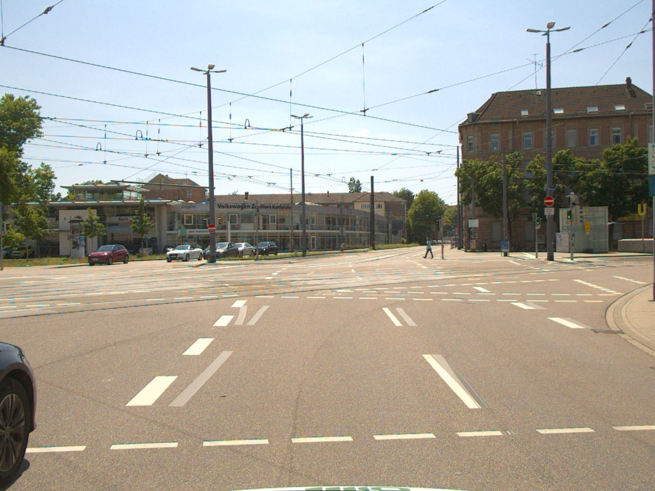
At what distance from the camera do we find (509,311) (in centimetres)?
1447

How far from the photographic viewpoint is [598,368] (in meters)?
8.46

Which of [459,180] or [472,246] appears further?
[459,180]

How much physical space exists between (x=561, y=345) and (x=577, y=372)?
2071 mm

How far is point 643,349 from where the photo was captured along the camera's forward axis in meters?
9.84

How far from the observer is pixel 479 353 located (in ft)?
30.8

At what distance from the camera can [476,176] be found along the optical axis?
78.0m

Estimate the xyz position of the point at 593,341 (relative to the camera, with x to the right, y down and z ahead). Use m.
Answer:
(4.21, 1.46, 10.53)

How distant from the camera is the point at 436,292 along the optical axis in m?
18.6

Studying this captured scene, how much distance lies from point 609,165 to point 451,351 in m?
69.1

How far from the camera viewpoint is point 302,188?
70.8 metres

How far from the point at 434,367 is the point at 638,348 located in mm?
3565

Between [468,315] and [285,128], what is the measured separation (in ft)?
45.2

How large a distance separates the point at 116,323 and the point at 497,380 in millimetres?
7633

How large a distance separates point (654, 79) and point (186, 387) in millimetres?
14631

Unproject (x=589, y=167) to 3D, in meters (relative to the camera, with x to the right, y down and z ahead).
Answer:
(30.54, -8.73, 77.25)

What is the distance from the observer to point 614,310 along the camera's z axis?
14699mm

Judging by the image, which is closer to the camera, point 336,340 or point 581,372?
point 581,372

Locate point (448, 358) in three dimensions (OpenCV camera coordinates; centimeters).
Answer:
(165, 146, 899)

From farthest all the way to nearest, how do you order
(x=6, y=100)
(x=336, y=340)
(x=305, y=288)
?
1. (x=6, y=100)
2. (x=305, y=288)
3. (x=336, y=340)

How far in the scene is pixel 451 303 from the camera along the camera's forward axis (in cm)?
1590

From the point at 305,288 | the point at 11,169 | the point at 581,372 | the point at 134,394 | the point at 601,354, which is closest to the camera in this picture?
the point at 134,394
